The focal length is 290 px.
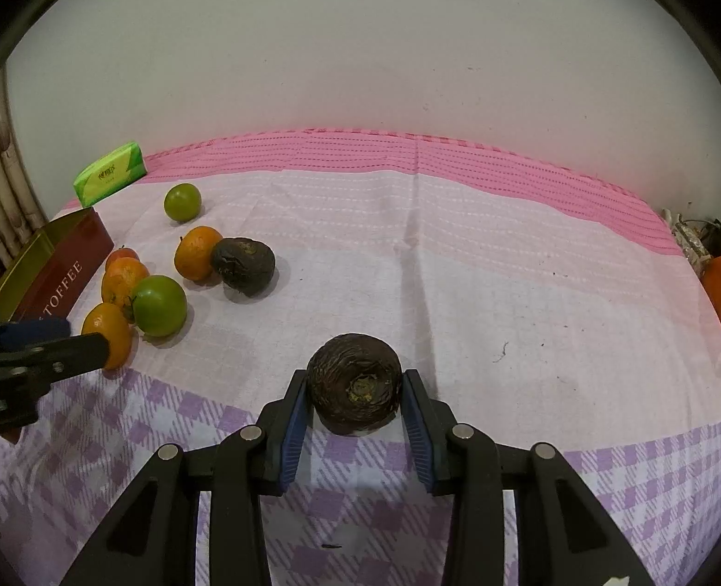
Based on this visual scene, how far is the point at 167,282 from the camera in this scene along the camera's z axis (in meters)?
0.130

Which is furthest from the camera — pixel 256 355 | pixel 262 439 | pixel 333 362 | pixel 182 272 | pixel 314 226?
pixel 314 226

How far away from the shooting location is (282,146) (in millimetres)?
336

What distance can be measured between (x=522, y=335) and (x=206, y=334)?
0.177m

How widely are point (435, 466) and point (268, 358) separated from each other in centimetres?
9.6

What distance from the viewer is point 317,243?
19.2 centimetres

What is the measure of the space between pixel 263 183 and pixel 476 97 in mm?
310

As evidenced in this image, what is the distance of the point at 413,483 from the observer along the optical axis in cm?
9.3

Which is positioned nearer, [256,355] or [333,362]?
[333,362]

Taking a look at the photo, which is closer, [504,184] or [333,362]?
[333,362]

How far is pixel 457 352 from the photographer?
0.439 feet

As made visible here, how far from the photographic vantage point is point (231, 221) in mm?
216

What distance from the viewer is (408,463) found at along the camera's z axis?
0.326 feet

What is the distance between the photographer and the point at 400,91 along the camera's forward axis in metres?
0.323

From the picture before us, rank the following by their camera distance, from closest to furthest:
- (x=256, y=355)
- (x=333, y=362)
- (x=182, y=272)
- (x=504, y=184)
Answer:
(x=333, y=362), (x=256, y=355), (x=182, y=272), (x=504, y=184)

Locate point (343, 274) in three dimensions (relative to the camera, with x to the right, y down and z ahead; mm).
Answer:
(-10, -11, 171)

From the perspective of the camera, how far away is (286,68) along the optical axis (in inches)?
12.18

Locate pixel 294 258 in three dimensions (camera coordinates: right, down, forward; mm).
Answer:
(-43, -22, 182)

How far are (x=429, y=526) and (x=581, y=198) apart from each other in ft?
1.278

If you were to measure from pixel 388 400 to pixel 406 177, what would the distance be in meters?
0.223

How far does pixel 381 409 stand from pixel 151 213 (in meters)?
0.305

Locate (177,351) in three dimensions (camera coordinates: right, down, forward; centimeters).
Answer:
(-10.2, 3.2, 13.3)

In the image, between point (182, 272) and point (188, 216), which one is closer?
point (182, 272)
